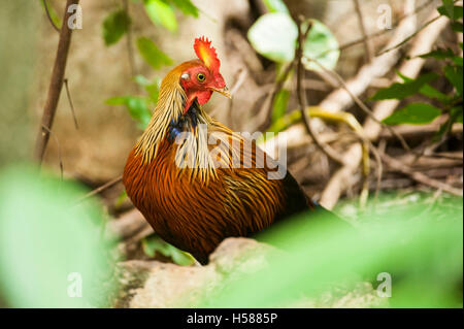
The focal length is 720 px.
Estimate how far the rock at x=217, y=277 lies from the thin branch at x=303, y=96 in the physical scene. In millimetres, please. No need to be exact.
285 mm
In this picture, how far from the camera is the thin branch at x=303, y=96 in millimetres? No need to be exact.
1023 mm
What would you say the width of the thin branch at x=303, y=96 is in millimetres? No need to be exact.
11 mm
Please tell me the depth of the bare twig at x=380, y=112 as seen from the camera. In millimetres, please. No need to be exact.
1067 mm
